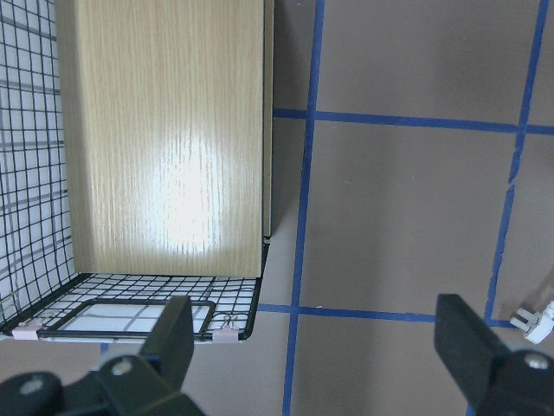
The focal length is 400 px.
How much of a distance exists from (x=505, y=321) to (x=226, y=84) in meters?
0.430

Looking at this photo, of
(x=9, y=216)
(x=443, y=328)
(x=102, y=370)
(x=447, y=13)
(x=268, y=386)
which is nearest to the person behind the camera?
(x=102, y=370)

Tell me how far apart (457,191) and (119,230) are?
1.258 feet

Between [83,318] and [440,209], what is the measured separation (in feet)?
1.307

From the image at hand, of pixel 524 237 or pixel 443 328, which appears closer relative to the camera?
pixel 443 328

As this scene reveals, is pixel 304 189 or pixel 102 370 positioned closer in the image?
pixel 102 370

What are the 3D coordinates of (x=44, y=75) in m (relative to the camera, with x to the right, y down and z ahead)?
(-0.239, -0.136, 0.408)

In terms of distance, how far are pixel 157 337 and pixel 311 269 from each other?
0.381 metres

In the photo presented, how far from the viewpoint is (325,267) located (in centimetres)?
48.8

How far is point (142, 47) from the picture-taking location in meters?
0.389

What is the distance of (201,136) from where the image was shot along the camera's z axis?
1.316 ft

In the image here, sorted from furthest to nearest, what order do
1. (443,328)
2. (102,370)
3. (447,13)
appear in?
(447,13) > (443,328) > (102,370)

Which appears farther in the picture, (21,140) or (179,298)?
(21,140)

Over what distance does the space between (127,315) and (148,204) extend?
111 mm

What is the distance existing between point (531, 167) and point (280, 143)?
295 mm

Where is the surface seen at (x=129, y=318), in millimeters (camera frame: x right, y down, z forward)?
(-135, 98, 361)

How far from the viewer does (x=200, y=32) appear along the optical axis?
389 mm

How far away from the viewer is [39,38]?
397 mm

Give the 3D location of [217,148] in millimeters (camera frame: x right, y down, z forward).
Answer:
(-62, -61, 405)

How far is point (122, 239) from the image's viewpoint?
0.416 m

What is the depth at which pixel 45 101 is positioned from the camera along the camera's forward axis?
411 mm

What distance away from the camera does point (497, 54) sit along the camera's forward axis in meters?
0.456

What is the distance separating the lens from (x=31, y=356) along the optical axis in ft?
1.669
